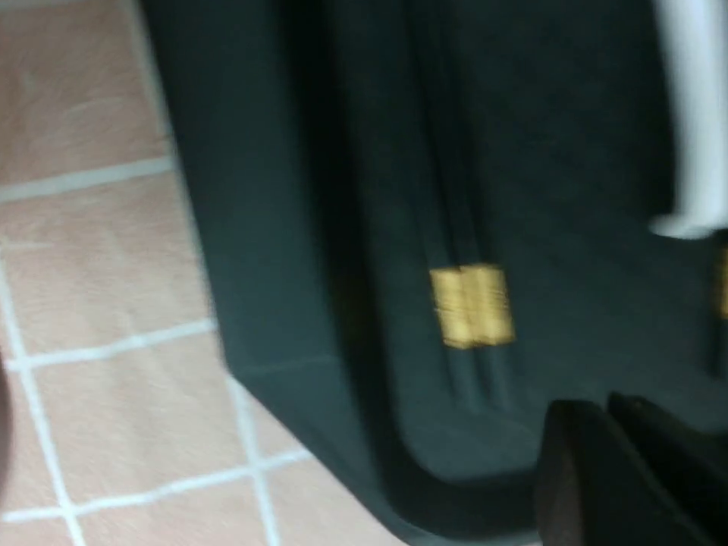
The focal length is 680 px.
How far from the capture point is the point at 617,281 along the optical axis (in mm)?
173

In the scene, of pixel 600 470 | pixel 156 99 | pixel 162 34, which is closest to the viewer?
pixel 600 470

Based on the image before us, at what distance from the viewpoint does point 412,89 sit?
153 millimetres

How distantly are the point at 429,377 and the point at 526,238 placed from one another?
4.1cm

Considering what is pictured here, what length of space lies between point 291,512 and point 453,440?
48 millimetres

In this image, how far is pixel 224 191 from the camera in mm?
140

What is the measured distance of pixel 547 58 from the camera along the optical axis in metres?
0.160

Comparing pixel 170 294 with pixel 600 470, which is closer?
pixel 600 470

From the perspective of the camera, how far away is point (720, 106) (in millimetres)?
161

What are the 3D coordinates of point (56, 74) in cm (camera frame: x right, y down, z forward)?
(-6.9, -4.5, 15.3)

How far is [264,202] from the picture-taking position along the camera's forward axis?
143 millimetres

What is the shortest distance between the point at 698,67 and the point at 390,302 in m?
0.087

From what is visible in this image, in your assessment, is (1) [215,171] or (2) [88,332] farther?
(2) [88,332]

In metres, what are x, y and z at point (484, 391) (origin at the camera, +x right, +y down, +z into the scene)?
(0.031, 0.030, 0.176)

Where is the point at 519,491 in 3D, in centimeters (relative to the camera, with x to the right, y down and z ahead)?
(4.1, 5.7, 18.1)

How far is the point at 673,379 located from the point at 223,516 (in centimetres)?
12.2

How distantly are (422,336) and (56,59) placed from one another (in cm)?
10.6

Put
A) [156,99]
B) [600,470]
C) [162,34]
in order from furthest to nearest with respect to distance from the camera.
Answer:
1. [156,99]
2. [162,34]
3. [600,470]

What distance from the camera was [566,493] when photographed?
0.102 meters

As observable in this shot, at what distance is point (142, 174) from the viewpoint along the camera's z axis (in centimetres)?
16.0

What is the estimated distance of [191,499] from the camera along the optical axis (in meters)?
0.177

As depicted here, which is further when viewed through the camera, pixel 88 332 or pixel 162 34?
pixel 88 332

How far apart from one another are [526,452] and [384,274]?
0.206ft
